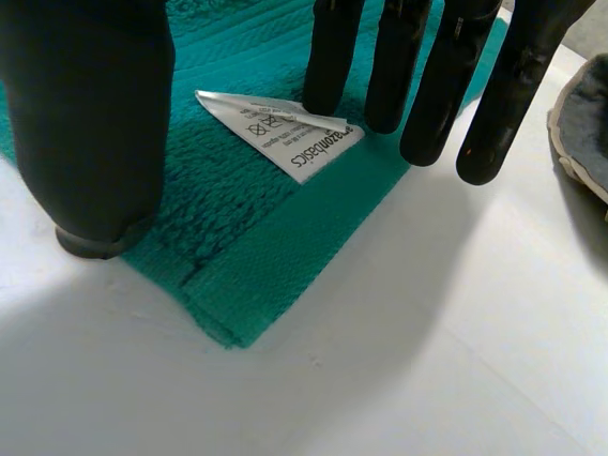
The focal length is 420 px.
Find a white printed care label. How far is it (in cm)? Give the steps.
Position in the image: (301, 140)
Opposite edges: (205, 108), (336, 157)
Apparent size = sqrt((336 - 205)**2 + (157 - 108)**2) = 140 px
Actual size ~ 4.5 cm
Distance from the camera = focal length * actual size / apparent size = 420 * 4.5 / 140 = 13.5 cm
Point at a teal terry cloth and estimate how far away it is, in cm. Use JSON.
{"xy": [241, 239], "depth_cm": 10.7}
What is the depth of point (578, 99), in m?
0.265
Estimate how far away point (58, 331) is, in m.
0.078
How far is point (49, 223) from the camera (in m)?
0.092
